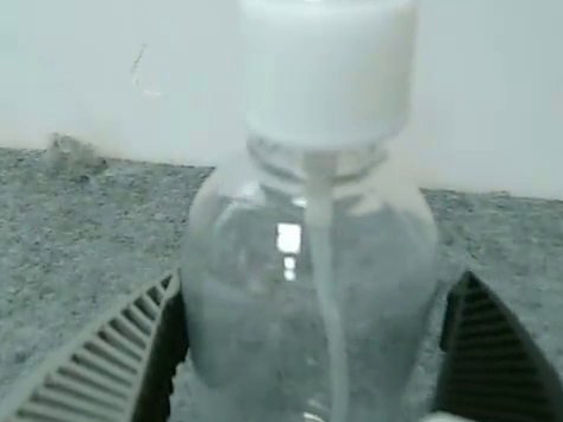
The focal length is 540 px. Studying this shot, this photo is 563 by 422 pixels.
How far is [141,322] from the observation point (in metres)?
0.098

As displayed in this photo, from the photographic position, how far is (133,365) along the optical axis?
0.298 feet

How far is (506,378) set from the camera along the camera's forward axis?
0.088m

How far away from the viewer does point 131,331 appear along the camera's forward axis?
9.6cm

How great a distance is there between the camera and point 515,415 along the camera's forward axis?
3.17 inches

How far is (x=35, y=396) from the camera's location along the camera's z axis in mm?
81
